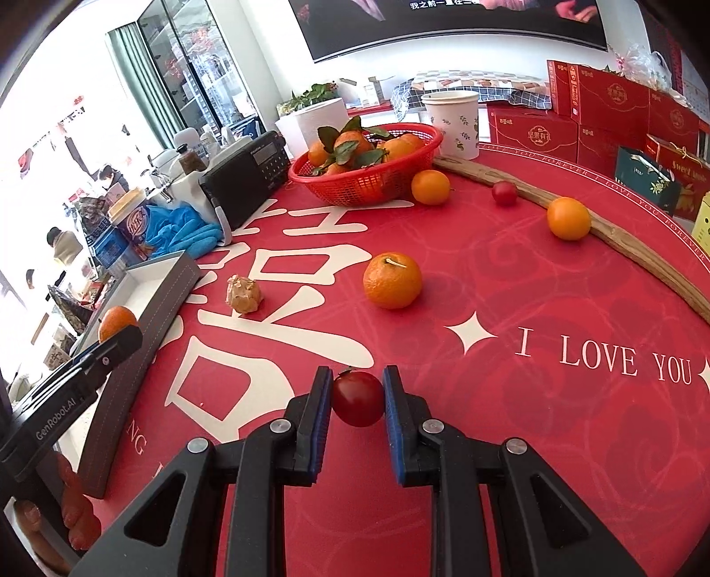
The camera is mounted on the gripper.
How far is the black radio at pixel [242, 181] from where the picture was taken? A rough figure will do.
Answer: Approximately 32 cm
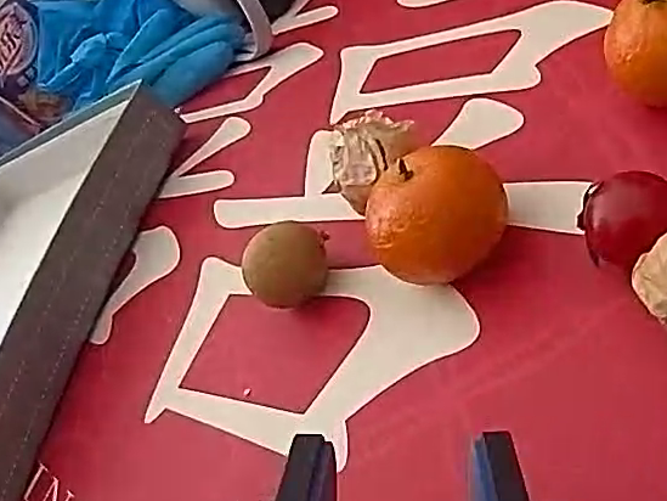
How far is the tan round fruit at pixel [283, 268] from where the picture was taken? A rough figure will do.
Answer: Approximately 22 cm
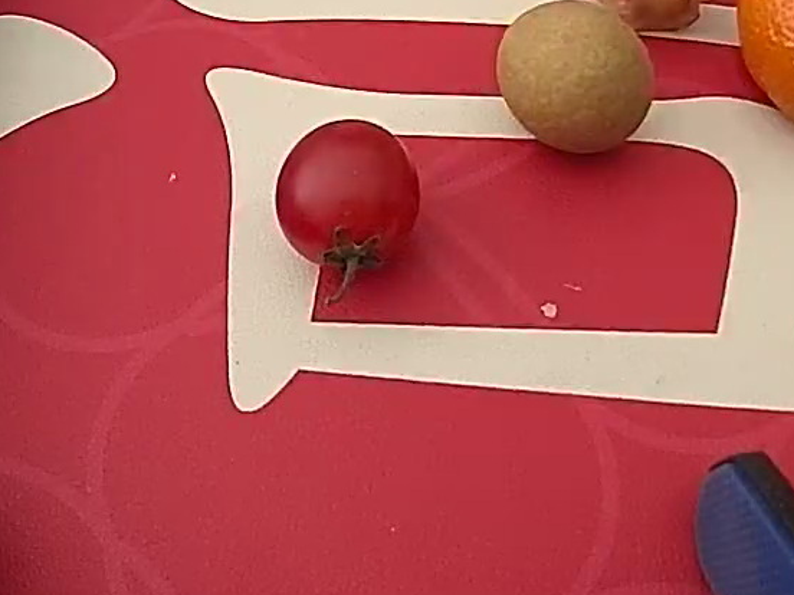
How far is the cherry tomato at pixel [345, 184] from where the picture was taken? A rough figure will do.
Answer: Approximately 12 cm
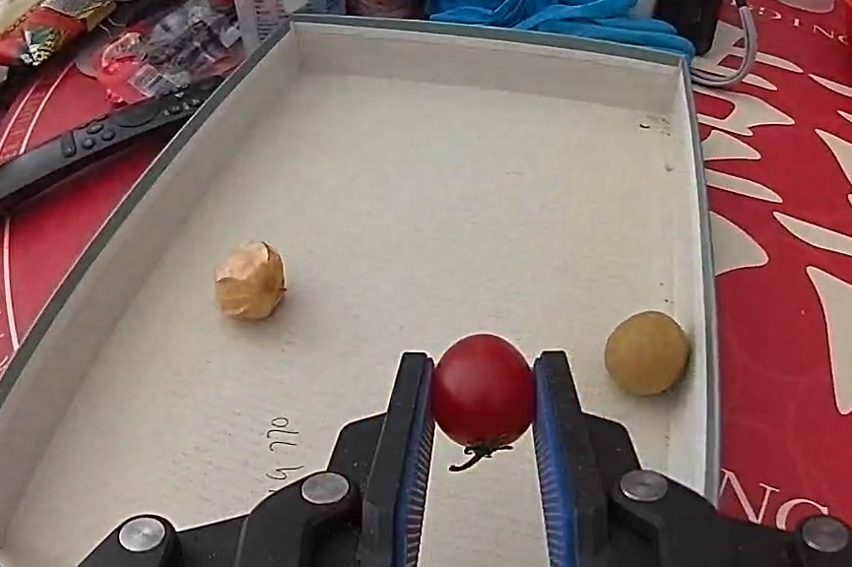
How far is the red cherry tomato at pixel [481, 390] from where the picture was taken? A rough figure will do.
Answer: Approximately 11 cm
